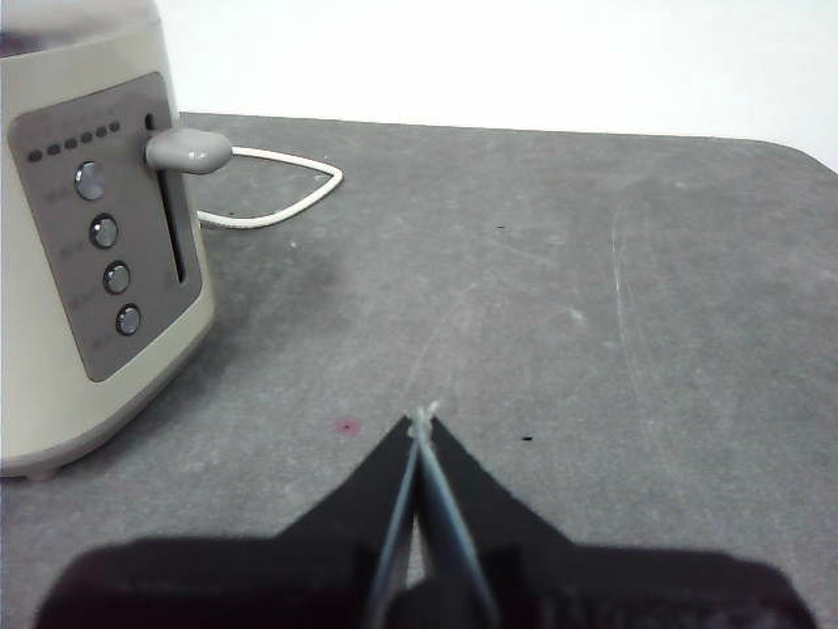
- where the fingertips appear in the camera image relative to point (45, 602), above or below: above
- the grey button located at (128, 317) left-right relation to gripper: left
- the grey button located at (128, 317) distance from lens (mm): 251
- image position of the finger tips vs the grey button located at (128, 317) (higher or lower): lower
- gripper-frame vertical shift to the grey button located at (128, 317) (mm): down: 21
